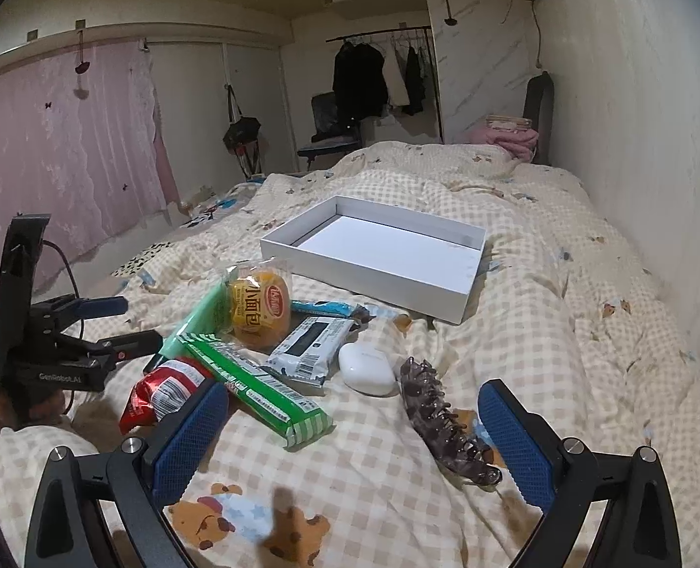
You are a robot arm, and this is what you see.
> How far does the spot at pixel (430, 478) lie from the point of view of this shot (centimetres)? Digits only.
14.4
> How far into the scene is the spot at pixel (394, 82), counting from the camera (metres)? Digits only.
1.875
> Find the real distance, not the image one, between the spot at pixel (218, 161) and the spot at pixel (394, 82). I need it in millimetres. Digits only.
1427
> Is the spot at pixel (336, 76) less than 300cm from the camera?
Yes
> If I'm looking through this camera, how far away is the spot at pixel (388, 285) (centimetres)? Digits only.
31.7
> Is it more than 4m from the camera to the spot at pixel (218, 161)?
No
